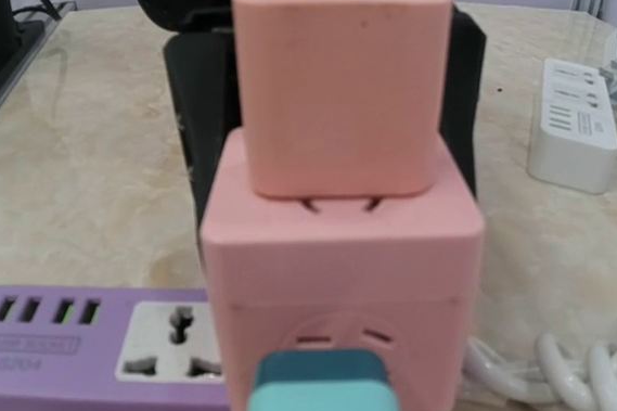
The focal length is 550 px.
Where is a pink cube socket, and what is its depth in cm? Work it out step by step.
Position in the image: (342, 61)
Edges: (241, 90), (442, 90)
Apparent size = 442 - 241 = 201 px
Actual size ~ 4.0 cm
Depth = focal length * actual size / apparent size = 550 * 4.0 / 201 = 10.9 cm
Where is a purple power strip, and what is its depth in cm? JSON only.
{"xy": [50, 395], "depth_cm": 14.6}
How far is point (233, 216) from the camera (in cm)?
11.2
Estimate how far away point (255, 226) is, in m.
0.11
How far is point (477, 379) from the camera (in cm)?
18.7
